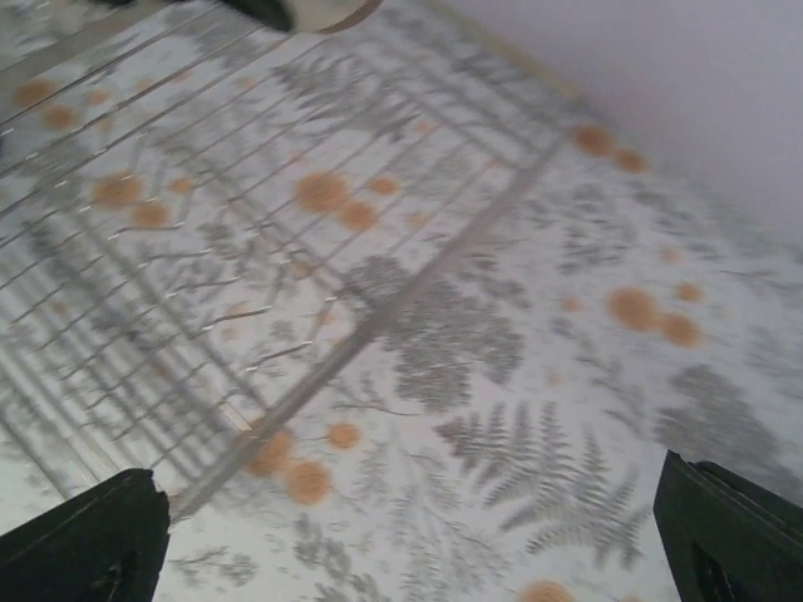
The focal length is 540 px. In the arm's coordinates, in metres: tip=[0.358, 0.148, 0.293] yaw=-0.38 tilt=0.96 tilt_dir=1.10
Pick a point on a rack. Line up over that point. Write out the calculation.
Rack: at (133, 264)
Where the gripper would land: (372, 573)
Offset right in the picture ≈ -0.200 m
Offset up in the picture ≈ 0.216 m
Picture right, in the arm's axes = (cos(yaw), sin(yaw)) = (cos(-0.38), sin(-0.38)) = (0.929, -0.371)
Picture up, in the arm's axes = (-sin(yaw), cos(yaw)) = (0.371, 0.929)
Move = offset right × picture right + offset up × picture up = -0.200 × (0.929, -0.371) + 0.216 × (0.371, 0.929) = (-0.106, 0.275) m
Target = tip + move = (0.358, 0.148) + (-0.106, 0.275) = (0.252, 0.423) m
Distance to move = √((-0.106)² + 0.275²) = 0.295 m
Lined up already (within 0.02 m)? 0.295 ≥ 0.02, so no
